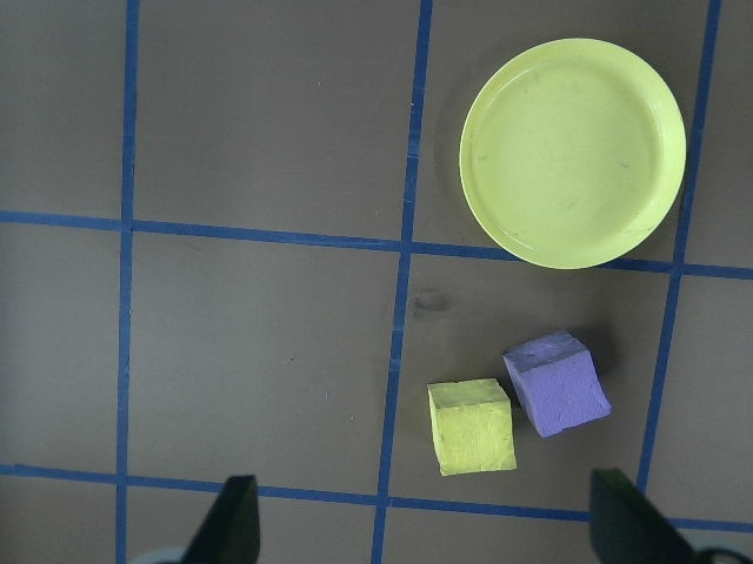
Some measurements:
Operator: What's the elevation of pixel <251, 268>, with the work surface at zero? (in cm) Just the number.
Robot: 0.0
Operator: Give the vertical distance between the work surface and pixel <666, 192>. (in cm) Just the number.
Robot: 1.6
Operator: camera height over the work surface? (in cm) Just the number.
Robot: 47.5
